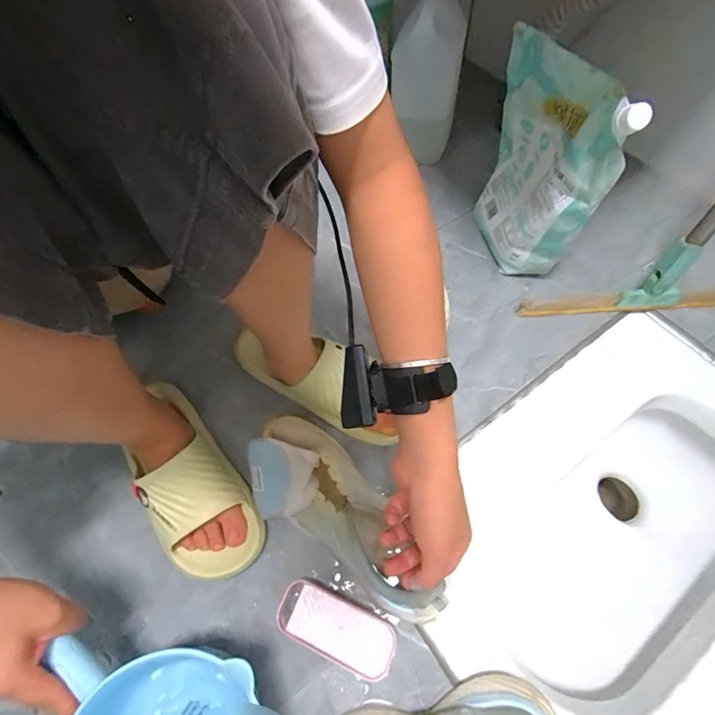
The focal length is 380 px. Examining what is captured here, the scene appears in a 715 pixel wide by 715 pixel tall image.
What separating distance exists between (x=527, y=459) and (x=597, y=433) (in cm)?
11.3

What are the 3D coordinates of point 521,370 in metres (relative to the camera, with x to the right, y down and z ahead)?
(0.232, 0.019, 0.538)

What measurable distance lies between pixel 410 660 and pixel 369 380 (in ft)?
1.014

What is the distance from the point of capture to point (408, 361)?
0.287 meters

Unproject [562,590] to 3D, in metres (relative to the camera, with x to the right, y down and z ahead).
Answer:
(0.325, 0.368, 0.601)

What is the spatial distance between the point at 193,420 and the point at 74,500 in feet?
0.574

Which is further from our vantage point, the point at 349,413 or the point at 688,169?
the point at 688,169

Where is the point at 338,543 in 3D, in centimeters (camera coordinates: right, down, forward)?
(-2.0, 18.9, 38.7)

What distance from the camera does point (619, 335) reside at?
597mm

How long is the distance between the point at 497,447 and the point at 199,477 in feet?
1.586

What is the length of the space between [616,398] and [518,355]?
0.582 feet

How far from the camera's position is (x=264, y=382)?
1.762ft

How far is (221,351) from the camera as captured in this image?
1.888 ft

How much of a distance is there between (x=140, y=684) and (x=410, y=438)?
1.096 feet

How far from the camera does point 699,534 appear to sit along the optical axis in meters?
0.553

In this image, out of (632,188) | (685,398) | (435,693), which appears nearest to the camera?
(435,693)

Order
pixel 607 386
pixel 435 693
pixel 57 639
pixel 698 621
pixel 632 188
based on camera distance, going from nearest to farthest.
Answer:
pixel 57 639, pixel 435 693, pixel 698 621, pixel 607 386, pixel 632 188

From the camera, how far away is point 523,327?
1.886 feet

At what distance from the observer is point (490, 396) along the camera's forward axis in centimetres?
52.1

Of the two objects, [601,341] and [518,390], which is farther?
[601,341]

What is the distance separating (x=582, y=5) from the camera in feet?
2.072

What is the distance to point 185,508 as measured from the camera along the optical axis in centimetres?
41.9

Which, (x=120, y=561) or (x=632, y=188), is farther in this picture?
(x=632, y=188)
